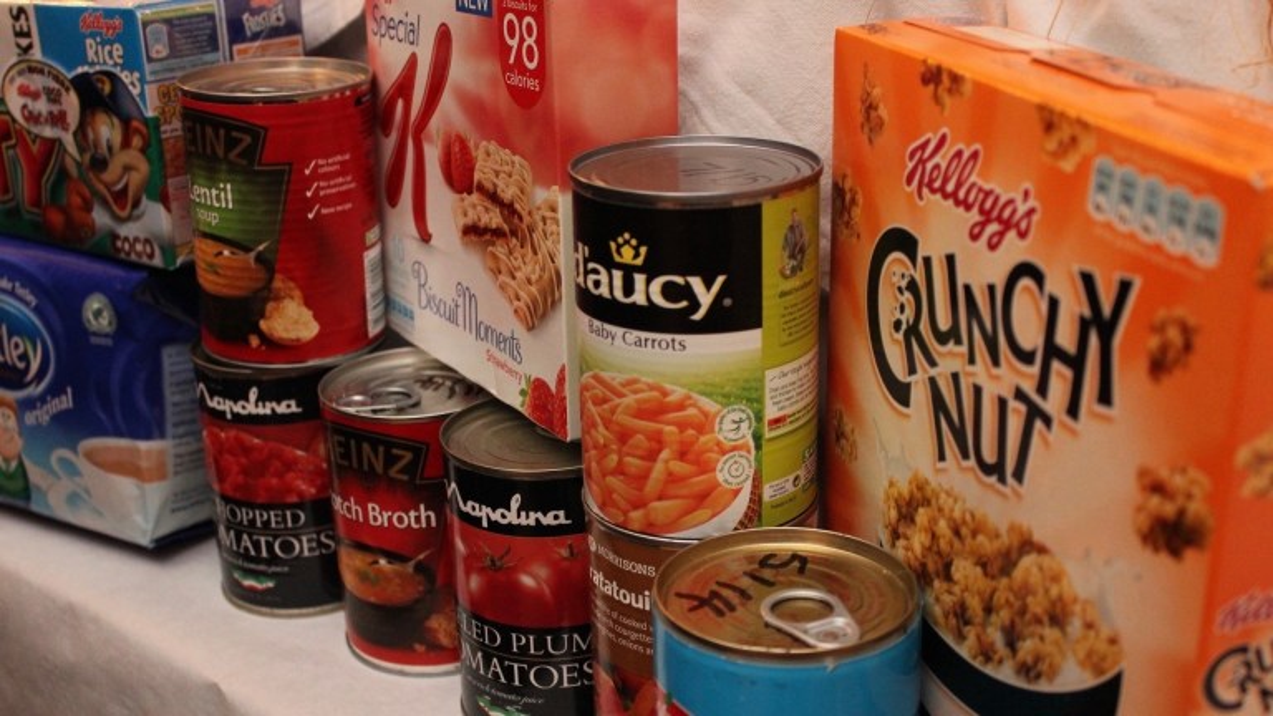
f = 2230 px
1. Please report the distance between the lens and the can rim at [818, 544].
64.3 cm from the camera.
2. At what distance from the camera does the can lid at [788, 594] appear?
It's roughly 61.8 cm from the lens.
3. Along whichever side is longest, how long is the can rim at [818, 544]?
My estimate is 7.5 cm.
